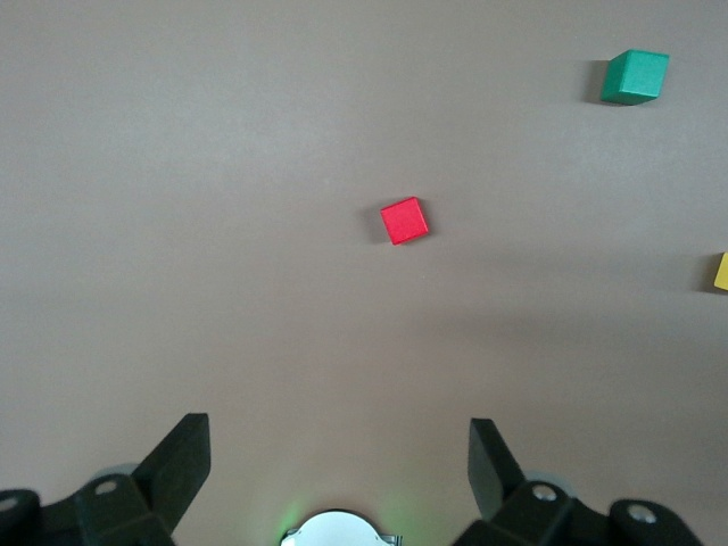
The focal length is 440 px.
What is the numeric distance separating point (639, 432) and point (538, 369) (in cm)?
19.0

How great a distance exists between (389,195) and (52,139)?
0.483 meters

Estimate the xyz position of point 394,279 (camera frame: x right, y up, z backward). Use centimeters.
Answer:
(3.8, -0.2, -63.7)

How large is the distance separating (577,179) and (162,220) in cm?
58.8

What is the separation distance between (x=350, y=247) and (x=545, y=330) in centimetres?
30.8

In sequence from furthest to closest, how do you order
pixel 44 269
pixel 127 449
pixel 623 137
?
pixel 127 449 > pixel 44 269 > pixel 623 137

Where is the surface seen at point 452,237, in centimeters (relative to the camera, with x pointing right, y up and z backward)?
(11.9, 5.7, -62.2)

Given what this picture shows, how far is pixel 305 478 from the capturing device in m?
0.709

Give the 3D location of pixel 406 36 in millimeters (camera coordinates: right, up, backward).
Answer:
(51, 315, -573)

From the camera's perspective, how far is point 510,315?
2.100 ft

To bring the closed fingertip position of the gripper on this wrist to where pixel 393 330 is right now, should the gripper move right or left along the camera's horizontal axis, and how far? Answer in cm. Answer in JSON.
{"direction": "right", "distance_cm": 4.8}

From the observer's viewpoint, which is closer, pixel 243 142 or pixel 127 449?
pixel 243 142

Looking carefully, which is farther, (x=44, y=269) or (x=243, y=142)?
(x=44, y=269)

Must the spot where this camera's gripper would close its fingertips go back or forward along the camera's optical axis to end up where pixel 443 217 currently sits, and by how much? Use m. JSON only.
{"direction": "forward", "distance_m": 0.453}

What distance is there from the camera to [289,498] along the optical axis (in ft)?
2.356

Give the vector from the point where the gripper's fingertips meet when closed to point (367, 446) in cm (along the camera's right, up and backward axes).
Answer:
(1.1, -20.3, -52.8)

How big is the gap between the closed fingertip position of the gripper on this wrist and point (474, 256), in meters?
0.498

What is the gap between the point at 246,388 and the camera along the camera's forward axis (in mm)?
681

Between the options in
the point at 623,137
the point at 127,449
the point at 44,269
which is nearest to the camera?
the point at 623,137

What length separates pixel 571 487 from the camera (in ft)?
2.259

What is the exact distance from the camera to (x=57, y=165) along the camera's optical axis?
2.053 ft

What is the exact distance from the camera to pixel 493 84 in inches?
22.84

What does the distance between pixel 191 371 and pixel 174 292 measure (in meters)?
0.126

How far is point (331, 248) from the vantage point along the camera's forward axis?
63.3 centimetres

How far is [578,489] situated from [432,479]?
229 mm

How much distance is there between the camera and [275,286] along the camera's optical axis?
0.647 meters
